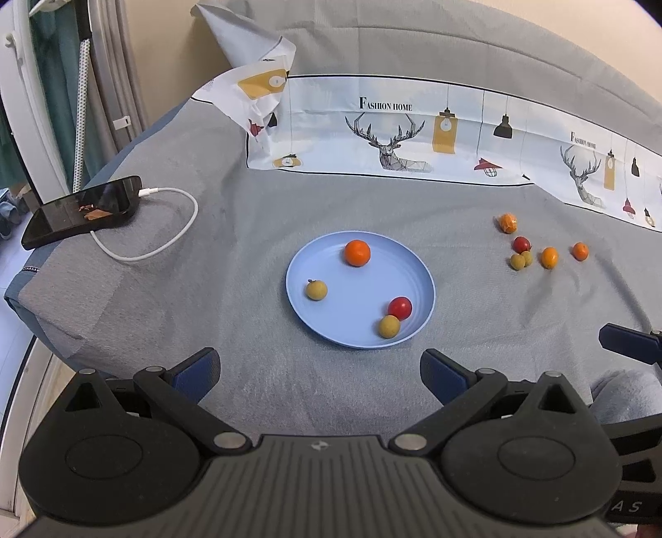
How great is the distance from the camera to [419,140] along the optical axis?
0.69 m

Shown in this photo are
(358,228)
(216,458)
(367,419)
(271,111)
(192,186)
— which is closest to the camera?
(216,458)

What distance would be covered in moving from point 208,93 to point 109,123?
1.358 ft

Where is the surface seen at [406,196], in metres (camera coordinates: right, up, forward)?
(0.161, 0.157, 0.572)

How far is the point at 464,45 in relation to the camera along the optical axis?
0.52 meters

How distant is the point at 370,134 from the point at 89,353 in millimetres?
710

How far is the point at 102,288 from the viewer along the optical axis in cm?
22.5

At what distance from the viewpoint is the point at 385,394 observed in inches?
12.66

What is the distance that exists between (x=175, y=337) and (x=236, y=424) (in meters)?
0.11

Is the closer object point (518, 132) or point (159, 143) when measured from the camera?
point (159, 143)

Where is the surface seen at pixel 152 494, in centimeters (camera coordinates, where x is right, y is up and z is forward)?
(-3.1, -3.9, 3.9)

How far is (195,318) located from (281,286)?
0.13 metres

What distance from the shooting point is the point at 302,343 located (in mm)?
360

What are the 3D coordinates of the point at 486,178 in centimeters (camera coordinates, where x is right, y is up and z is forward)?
(38.3, 23.2, 62.4)

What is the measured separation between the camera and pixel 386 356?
35.2 centimetres

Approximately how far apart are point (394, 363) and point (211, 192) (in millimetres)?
328

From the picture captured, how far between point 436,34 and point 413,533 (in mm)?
807

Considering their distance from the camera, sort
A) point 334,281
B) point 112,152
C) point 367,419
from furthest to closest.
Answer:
point 112,152 → point 334,281 → point 367,419

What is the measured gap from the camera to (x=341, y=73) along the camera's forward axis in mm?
594

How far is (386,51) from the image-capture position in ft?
1.82

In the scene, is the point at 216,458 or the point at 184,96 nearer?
the point at 216,458

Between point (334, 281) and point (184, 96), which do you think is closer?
point (334, 281)

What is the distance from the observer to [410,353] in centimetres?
35.4
